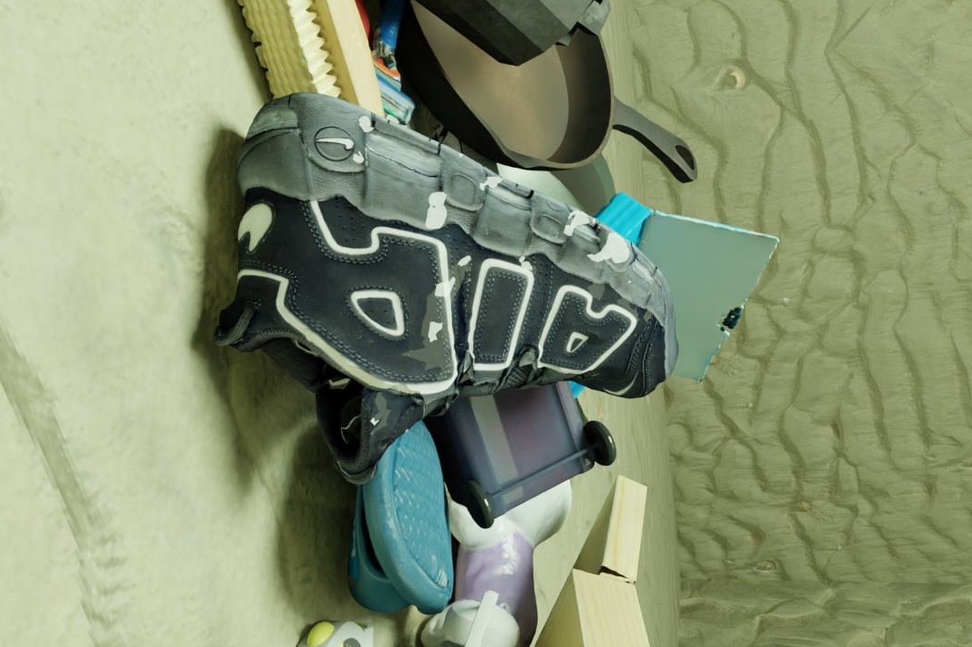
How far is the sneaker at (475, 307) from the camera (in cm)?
40.0
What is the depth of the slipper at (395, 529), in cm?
48.3
